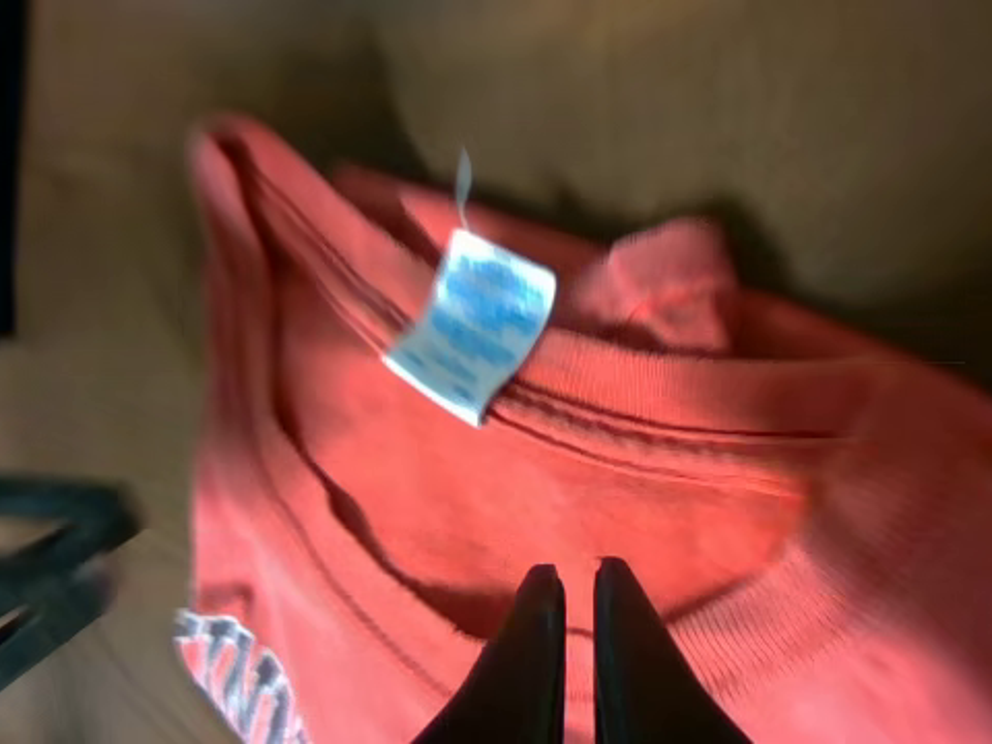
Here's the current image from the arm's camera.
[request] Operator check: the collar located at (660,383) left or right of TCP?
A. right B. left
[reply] A.
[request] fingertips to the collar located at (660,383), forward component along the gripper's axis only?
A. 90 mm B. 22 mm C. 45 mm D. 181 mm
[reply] C.
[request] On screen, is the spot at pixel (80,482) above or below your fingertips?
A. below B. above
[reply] B.
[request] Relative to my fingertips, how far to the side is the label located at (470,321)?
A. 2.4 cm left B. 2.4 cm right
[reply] A.
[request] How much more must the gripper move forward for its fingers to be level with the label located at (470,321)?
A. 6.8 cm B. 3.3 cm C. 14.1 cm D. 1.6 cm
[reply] A.
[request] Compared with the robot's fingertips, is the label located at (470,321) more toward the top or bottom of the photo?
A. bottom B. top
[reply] B.
